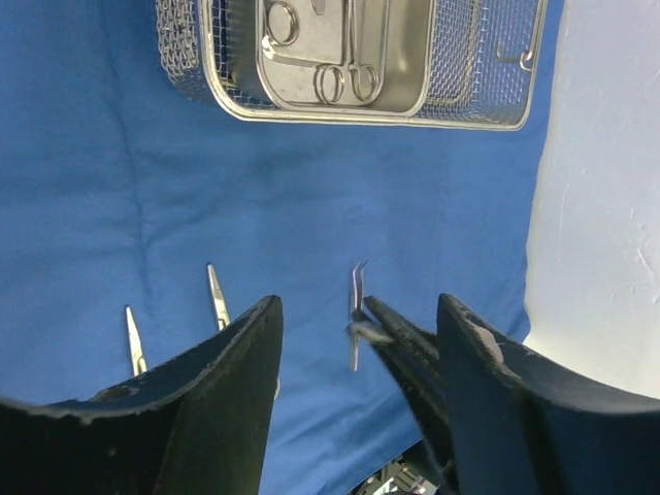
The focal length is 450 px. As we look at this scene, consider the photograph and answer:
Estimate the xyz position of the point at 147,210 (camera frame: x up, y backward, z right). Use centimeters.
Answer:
(2.2, -27.8, -11.0)

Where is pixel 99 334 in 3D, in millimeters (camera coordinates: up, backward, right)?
(-52, -278, -138)

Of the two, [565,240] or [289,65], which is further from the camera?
[565,240]

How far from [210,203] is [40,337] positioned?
4.82 inches

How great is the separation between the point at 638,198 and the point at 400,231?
1.246ft

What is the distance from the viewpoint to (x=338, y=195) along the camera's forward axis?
1.244ft

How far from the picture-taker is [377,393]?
1.611ft

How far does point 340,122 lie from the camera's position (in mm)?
276

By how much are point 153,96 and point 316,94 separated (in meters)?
0.117

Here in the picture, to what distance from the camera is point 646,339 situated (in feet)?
2.023

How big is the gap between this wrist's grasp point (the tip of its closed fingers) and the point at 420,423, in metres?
0.061

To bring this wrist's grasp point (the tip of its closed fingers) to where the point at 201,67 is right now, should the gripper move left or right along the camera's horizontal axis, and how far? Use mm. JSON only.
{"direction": "left", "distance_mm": 69}

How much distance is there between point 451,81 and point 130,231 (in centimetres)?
33.0

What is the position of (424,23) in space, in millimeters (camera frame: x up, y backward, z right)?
(173, -338, 73)

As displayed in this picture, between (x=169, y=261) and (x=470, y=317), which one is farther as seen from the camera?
(x=169, y=261)

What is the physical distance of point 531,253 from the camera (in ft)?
2.332

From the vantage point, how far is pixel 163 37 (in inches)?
9.63

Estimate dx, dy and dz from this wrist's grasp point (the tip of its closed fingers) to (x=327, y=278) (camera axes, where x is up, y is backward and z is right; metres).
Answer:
(-0.009, -0.248, -0.011)

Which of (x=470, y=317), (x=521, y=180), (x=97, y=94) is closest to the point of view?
(x=470, y=317)

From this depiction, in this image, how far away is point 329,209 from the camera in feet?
1.235

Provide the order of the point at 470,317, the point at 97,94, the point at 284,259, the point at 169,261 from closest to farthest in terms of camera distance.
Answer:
the point at 470,317, the point at 97,94, the point at 169,261, the point at 284,259

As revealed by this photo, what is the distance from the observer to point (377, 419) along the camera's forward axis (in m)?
0.499

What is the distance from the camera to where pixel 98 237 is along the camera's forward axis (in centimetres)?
26.3

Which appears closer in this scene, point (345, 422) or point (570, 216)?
point (345, 422)

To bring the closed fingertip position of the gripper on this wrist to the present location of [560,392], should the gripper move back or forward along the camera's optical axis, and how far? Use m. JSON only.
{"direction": "back", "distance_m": 0.081}

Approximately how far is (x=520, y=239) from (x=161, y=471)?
669 mm

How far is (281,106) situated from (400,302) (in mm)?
283
